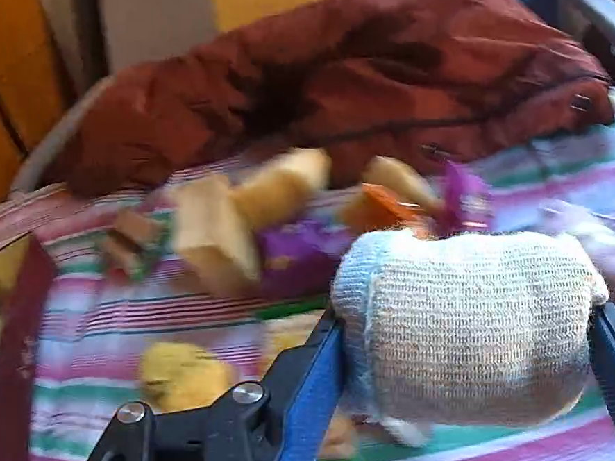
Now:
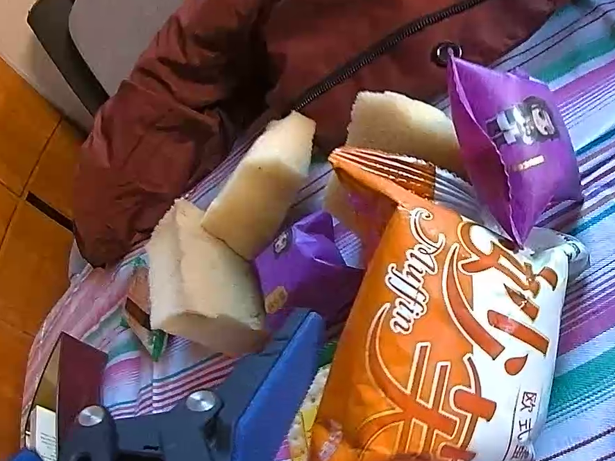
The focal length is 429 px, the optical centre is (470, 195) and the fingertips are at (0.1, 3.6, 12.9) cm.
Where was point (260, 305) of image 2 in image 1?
[260, 265]
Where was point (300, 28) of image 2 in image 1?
[339, 91]
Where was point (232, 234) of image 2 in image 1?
[252, 212]
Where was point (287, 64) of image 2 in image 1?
[319, 112]
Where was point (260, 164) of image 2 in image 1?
[289, 174]
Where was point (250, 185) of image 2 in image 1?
[276, 185]
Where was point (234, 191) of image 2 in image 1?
[263, 184]
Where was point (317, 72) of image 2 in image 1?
[341, 127]
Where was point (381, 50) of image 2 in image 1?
[390, 130]
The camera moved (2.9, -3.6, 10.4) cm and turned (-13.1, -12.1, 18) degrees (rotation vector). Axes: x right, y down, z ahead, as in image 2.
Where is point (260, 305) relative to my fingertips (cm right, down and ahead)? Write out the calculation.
In image 1: (260, 265)
Lens distortion: large, but it has little effect on this depth
With the camera's turn undone = (260, 265) rotated by (13.1, 12.1, -18) degrees = (379, 208)
Shift in x = 379 - 260 = 119 px
Pixels from centre = 379 - 470 = -91 px
Depth = (focal length * move right - pixels from centre * move ahead) / shift = (429 * 2.9 - (-91) * 10.4) / 119 = (1244.1 - (-946.4)) / 119 = 2190.5 / 119 = 18.4 cm
Right of the camera: about -10.1 cm
Down from the camera: about 5.3 cm
Offset = (right, down, depth) - fingertips = (-10.1, 5.3, 18.4) - (0.1, 3.6, 12.9) = (-10.2, 1.7, 5.5) cm
Between the fingers? no
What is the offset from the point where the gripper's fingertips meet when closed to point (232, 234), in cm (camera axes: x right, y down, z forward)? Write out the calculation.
In image 1: (252, 212)
Lens distortion: large, but it has little effect on this depth
With the camera's turn undone = (252, 212) rotated by (13.1, 12.1, -18) degrees = (355, 165)
Shift in x = 355 - 232 = 123 px
Pixels from centre = 355 - 470 = -115 px
Depth = (focal length * move right - pixels from centre * move ahead) / shift = (429 * 2.9 - (-115) * 10.4) / 123 = (1244.1 - (-1196)) / 123 = 2440.1 / 123 = 19.8 cm
Right of the camera: about -12.4 cm
Down from the camera: about 2.0 cm
Offset = (right, down, depth) - fingertips = (-12.4, 2.0, 19.8) - (0.1, 3.6, 12.9) = (-12.5, -1.6, 6.9) cm
Between the fingers? no
